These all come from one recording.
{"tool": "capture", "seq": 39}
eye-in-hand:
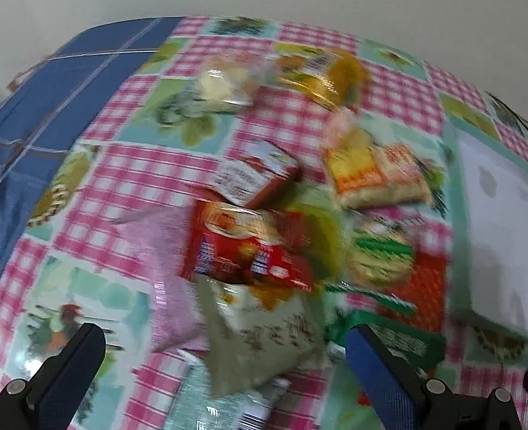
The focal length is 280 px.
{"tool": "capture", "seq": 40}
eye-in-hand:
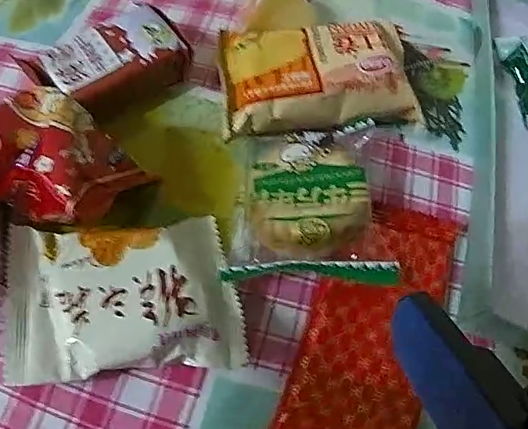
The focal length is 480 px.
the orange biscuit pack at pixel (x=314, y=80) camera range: 20cm.
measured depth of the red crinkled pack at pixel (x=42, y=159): 15cm.
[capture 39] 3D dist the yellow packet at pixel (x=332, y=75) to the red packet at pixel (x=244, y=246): 21cm.
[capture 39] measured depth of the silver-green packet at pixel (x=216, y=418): 12cm.
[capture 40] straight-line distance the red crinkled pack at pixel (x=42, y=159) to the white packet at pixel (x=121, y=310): 6cm.
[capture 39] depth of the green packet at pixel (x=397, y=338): 13cm.
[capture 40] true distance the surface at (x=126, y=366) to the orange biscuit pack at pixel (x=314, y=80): 14cm.
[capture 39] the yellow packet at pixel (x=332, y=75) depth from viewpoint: 26cm.
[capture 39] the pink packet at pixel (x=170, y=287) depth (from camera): 15cm.
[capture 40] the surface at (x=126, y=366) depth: 16cm.
